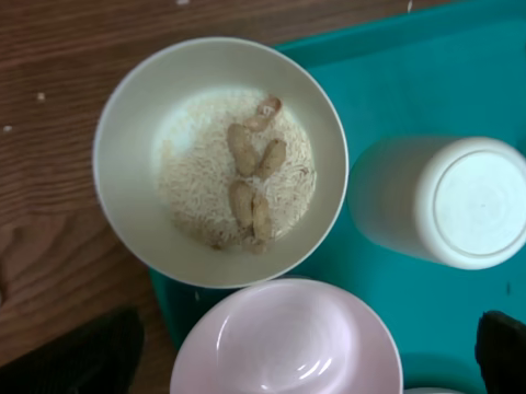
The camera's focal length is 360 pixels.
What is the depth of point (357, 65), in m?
0.223
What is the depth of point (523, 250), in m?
0.247
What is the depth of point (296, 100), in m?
0.196
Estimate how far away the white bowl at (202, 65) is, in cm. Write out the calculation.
True span ≈ 12.1 cm
Opposite edges: (93, 162), (347, 162)
Apparent span = 347 - 93 = 254 px
Distance = focal length * true span / apparent span = 360 * 12.1 / 254 = 17.1 cm
